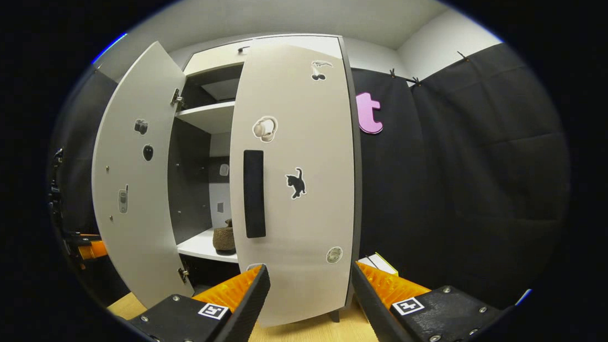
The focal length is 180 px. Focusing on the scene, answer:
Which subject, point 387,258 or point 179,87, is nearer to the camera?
point 179,87

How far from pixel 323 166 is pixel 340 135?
0.090 meters

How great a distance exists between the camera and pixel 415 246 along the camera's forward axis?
79.6 cm

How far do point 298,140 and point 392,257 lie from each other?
915 millimetres

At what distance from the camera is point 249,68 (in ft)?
1.145

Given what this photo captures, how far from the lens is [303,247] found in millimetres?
331

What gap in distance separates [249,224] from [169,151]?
39.1 cm

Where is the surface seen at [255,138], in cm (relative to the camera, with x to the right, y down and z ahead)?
(-9.3, -7.3, 32.8)

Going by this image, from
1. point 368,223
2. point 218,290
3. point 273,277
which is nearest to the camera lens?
point 218,290

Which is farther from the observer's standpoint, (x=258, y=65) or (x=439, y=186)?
(x=439, y=186)

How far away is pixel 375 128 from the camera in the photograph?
904 mm

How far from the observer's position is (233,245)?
412 mm

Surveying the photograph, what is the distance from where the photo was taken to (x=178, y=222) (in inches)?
17.59

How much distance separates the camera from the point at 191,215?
53.3 cm

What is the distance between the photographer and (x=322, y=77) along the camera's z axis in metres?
0.385

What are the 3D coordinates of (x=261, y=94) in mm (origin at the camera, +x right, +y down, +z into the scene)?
(-92, -189, 344)

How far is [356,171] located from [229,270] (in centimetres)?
67.0

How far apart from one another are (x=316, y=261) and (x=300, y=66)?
52.6 centimetres

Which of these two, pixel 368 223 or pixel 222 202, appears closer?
pixel 222 202

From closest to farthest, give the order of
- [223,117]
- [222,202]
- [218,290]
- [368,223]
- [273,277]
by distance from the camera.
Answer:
[218,290]
[273,277]
[223,117]
[222,202]
[368,223]

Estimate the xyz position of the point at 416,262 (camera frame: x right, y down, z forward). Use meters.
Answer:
(0.692, 0.616, 0.777)

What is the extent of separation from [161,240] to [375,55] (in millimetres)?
2257

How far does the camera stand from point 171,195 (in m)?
0.427
